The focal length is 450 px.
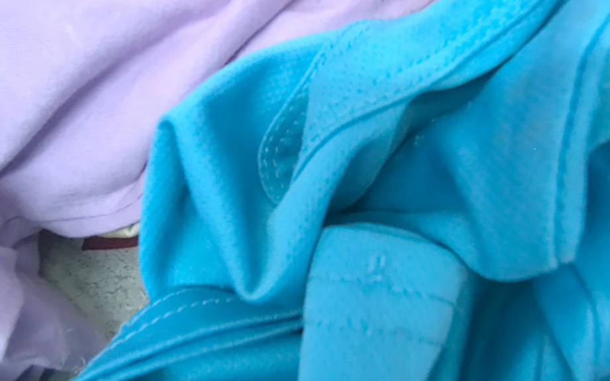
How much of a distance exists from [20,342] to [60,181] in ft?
0.169

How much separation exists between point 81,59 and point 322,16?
80 millimetres

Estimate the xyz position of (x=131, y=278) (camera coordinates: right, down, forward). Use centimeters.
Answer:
(-7.4, 3.5, 20.0)

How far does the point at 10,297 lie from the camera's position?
144mm

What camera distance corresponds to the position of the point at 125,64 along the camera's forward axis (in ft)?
0.495

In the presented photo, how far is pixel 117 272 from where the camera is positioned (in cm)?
20.2

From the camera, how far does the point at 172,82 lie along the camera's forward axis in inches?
5.87

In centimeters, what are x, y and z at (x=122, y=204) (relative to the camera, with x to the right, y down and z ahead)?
(-6.7, 0.4, 17.0)

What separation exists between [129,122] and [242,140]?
0.239ft

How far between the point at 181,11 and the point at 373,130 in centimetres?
9.7

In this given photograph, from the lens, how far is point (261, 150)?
0.334 feet

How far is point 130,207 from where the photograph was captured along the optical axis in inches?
6.62

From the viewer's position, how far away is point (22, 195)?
0.171m

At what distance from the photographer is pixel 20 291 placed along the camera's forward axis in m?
0.149

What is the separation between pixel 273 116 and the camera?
4.03 inches

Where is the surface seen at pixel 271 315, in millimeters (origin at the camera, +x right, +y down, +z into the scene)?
(-6, 23, 91)

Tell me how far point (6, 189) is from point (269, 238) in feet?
0.412
